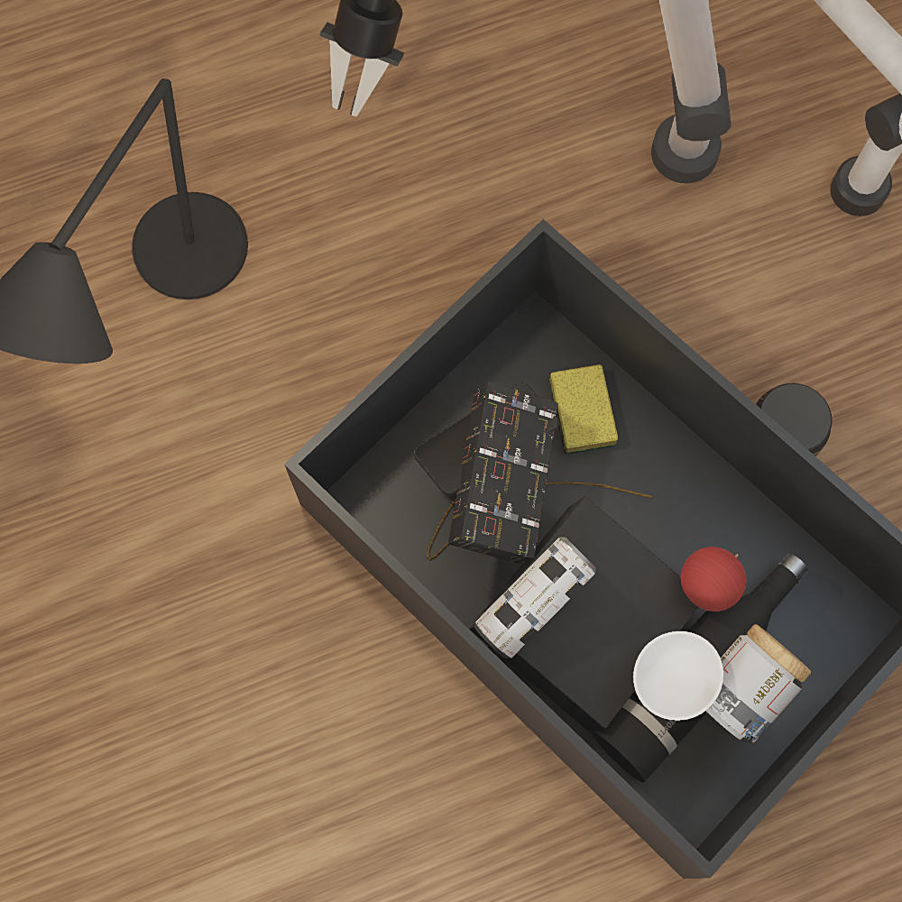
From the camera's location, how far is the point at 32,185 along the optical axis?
178.4 cm

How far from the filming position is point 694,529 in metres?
1.651

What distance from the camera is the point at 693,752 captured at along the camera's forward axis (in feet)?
5.172

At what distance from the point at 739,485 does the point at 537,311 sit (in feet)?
1.055

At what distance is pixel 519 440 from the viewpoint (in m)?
1.553

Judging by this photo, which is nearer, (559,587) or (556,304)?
(559,587)

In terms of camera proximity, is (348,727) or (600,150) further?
(600,150)

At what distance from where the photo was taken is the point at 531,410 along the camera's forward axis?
5.144 ft

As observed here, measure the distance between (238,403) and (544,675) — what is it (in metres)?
0.500

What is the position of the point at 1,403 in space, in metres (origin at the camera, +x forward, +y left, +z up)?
(1.699, 0.539, 0.057)

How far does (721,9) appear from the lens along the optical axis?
6.099 ft

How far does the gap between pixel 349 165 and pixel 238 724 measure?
2.320 ft

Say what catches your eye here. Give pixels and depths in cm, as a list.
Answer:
- bowl [678, 676]: 148.4 cm
- box [503, 474]: 153.6 cm

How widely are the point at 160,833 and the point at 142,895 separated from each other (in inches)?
2.59

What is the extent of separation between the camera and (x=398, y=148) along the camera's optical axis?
5.903 feet

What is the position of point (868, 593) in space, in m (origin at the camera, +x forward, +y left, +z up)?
(1.629, -0.480, -0.163)

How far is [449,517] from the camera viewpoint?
1.655m

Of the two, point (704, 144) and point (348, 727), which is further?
point (704, 144)
